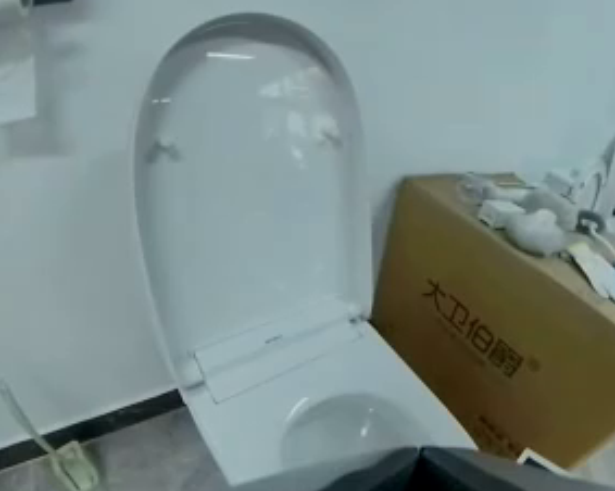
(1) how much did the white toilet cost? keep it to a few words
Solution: can't tell from the photo
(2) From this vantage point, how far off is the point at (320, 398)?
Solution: Approx. 52.7 cm.
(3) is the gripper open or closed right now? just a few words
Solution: can't tell, too little of it shows
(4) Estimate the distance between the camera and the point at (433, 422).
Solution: Approx. 48.5 cm.
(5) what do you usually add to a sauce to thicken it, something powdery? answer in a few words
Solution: cornstarch or flour
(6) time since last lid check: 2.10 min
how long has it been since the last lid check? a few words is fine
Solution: 2.10 min
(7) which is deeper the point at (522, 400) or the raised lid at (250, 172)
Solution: The point at (522, 400).
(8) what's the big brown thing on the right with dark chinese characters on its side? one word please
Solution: box
